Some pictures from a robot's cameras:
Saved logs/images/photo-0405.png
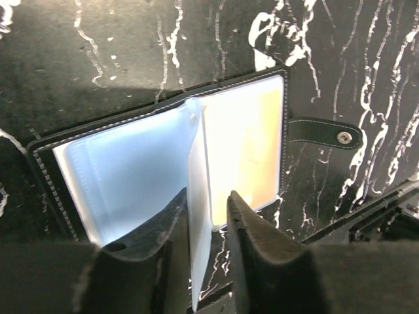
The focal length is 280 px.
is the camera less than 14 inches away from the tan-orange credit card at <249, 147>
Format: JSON {"estimate": true}
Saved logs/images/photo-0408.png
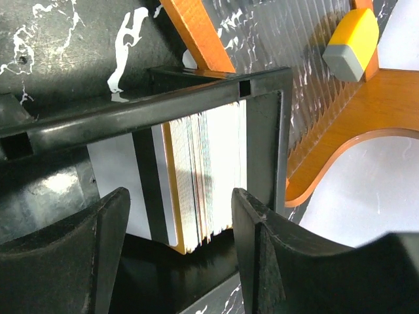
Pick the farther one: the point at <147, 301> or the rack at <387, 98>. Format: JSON {"estimate": "rack at <387, 98>"}
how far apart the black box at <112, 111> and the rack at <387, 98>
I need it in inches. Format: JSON {"estimate_in": 11.5}
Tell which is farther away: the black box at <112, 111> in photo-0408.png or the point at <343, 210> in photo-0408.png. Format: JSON {"estimate": "point at <343, 210> in photo-0408.png"}
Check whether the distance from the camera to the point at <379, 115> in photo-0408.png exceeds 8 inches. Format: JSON {"estimate": true}
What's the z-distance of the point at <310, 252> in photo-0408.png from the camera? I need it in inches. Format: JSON {"estimate_in": 2.5}
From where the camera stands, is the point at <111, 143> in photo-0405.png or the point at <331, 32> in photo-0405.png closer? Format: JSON {"estimate": "point at <111, 143> in photo-0405.png"}
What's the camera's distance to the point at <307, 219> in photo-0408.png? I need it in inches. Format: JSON {"estimate_in": 15.6}
